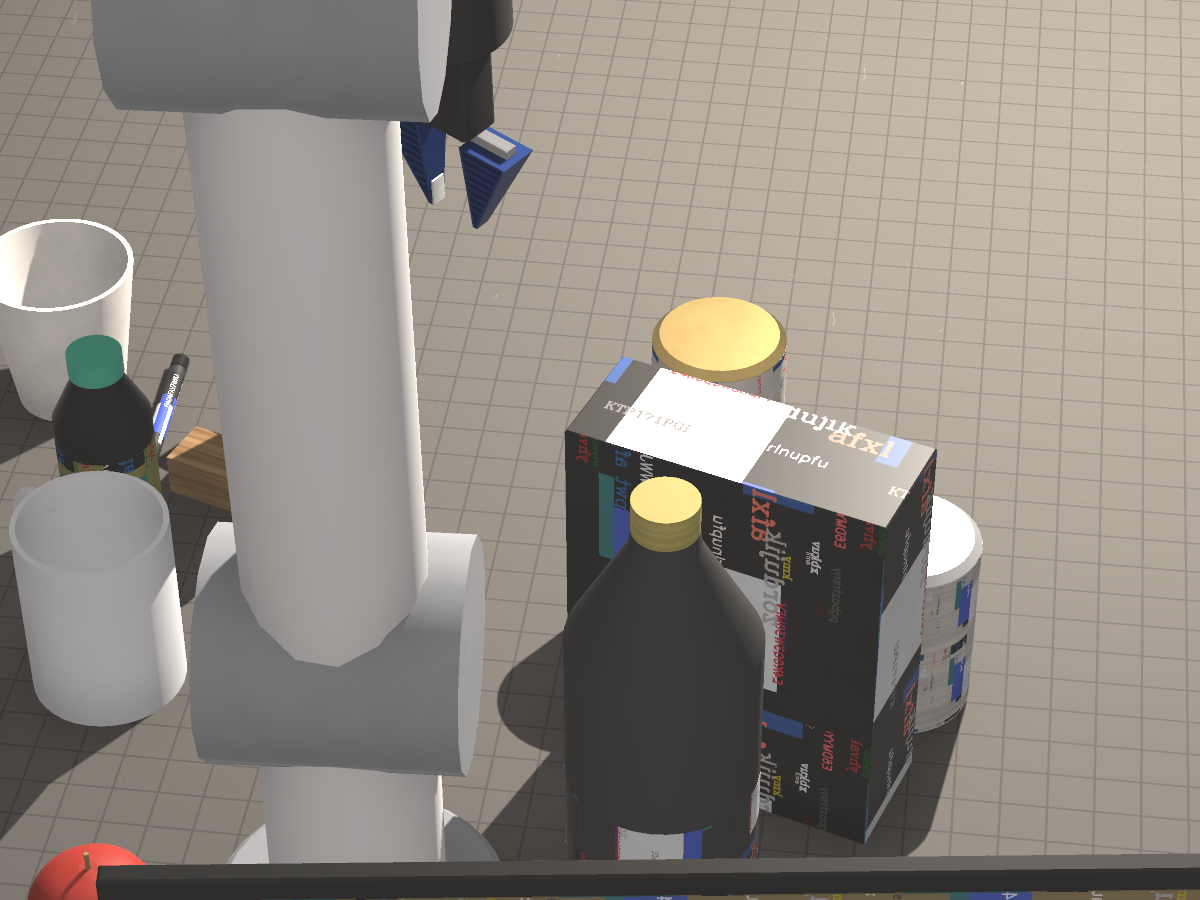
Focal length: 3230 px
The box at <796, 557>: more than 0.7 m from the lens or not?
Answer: yes
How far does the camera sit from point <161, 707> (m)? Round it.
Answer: 1.7 m
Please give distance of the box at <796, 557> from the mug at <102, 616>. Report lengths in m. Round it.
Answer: 0.4 m
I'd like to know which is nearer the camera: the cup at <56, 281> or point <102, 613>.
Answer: point <102, 613>
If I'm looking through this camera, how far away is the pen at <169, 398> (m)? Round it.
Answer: 1.9 m
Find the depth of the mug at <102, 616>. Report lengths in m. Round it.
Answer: 1.6 m
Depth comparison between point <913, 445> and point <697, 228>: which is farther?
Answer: point <697, 228>
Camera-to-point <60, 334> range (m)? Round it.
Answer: 1.8 m
